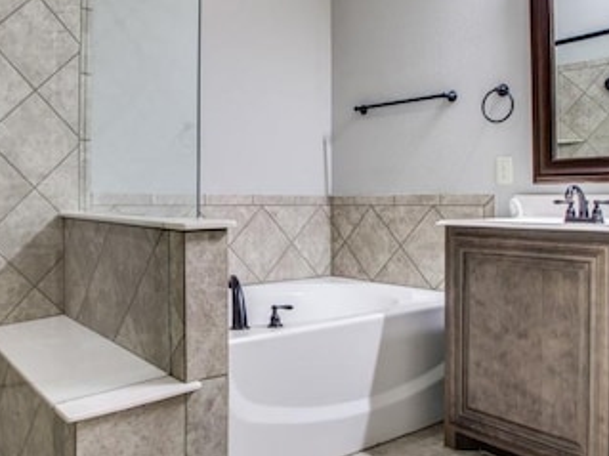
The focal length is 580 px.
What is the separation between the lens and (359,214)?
3.09 meters

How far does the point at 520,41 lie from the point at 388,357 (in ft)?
4.65

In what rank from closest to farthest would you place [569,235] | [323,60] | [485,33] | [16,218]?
[569,235], [16,218], [485,33], [323,60]

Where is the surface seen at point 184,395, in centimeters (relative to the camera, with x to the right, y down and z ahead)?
(-33, 45, 155)

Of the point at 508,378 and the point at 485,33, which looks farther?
the point at 485,33

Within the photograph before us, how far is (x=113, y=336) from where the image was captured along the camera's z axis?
1.89 m

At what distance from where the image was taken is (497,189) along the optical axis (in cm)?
255

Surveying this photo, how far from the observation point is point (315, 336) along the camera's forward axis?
1993mm

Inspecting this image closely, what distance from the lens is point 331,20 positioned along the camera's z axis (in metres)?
3.24

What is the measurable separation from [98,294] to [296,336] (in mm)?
714

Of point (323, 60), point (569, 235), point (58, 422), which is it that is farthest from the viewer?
point (323, 60)

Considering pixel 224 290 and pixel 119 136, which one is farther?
pixel 119 136

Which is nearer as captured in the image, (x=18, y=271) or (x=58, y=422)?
(x=58, y=422)

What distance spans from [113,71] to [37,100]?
0.32 metres

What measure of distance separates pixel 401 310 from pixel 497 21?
131 cm

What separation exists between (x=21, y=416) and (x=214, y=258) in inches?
30.3

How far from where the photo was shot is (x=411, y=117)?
288 cm

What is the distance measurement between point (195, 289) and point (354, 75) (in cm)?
195

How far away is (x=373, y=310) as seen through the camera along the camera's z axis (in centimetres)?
271

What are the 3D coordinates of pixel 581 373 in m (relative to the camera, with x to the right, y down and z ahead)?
(0.80, 0.42, 1.78)

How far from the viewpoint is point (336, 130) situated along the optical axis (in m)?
3.23

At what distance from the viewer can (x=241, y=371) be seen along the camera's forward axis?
1.79 m

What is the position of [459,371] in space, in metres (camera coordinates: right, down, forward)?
(0.53, 0.50, 2.11)
